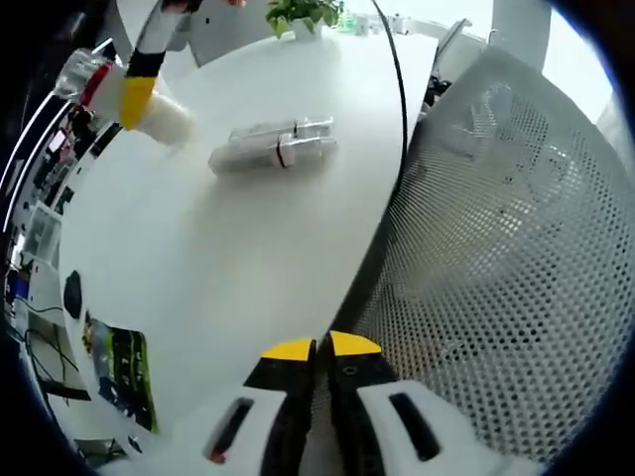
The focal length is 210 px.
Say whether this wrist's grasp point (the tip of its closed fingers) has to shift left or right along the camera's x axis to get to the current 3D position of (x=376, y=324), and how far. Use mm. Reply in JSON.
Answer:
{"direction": "right", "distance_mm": 41}

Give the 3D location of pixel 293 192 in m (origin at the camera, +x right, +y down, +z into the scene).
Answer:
(-0.026, -0.042, 0.191)

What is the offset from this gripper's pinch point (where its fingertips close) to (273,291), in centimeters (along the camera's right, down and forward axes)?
(-3.4, -1.1, 2.7)

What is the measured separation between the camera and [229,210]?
19.1cm

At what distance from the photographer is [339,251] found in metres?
0.161

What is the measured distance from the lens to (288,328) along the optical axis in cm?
13.8

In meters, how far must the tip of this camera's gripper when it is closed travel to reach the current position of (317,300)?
0.022

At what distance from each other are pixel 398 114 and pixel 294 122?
0.495 feet

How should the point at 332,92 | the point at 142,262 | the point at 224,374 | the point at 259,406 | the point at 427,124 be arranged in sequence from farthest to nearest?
the point at 332,92, the point at 427,124, the point at 142,262, the point at 224,374, the point at 259,406

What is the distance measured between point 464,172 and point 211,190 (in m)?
0.248

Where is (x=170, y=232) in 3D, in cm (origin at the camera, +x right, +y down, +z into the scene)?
(-16.8, -0.6, 18.9)

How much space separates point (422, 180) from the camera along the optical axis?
17.8 centimetres

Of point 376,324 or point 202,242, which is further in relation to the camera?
point 202,242

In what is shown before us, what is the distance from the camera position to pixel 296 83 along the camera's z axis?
0.324 meters

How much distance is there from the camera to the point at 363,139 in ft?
0.719

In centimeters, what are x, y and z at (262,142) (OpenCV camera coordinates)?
(-5.9, -9.6, 18.9)

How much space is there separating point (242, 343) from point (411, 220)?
0.546 feet

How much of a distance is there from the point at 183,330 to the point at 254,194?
0.146m

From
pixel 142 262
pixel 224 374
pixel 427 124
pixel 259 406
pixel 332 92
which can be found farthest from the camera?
pixel 332 92

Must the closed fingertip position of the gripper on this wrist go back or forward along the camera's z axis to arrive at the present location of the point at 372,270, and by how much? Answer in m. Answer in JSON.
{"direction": "forward", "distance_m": 0.033}

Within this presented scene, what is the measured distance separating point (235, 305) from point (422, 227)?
0.159 m

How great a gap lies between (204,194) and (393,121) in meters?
0.250

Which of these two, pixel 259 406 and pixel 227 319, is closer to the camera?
pixel 259 406

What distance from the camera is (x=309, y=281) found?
0.501ft

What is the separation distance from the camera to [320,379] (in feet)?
0.362

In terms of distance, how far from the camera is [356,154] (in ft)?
0.681

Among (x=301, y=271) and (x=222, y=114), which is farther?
(x=222, y=114)
